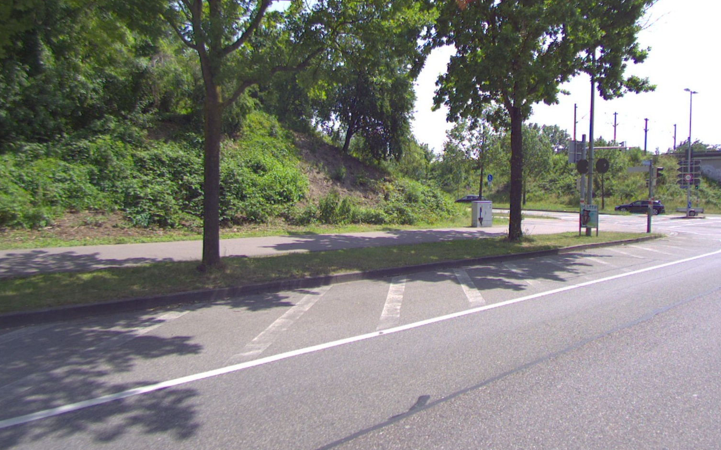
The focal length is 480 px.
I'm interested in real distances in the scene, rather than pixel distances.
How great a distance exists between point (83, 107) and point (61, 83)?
1.49 meters

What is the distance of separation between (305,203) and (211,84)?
1041cm

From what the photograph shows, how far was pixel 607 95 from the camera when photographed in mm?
13527

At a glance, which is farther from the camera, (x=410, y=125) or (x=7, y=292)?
(x=410, y=125)

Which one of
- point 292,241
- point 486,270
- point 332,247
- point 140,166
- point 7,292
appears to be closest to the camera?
point 7,292

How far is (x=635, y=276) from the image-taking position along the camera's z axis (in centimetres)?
945

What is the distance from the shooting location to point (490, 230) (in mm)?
18253

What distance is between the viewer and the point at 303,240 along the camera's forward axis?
13.5 m

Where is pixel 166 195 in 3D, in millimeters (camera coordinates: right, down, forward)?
(-6034, -882, 14994)

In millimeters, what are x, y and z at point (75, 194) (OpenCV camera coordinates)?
(-8020, -833, 13595)

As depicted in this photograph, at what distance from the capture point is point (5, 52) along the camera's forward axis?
270 inches

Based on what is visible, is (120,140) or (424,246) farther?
(120,140)

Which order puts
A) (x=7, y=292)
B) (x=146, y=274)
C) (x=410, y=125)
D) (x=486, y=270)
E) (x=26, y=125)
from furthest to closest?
(x=410, y=125)
(x=26, y=125)
(x=486, y=270)
(x=146, y=274)
(x=7, y=292)

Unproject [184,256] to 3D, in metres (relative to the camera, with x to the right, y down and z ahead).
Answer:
(-3.78, 0.63, 10.39)

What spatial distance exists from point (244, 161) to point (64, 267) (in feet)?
35.2

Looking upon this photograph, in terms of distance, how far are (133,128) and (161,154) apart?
223cm

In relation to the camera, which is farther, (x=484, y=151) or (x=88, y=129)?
(x=484, y=151)

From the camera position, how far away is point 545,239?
1550cm

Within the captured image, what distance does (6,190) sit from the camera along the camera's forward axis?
12802mm

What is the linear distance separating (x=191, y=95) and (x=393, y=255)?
37.6ft

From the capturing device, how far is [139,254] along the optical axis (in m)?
10.3

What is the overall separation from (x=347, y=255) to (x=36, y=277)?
598cm

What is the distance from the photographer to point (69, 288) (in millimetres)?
7165
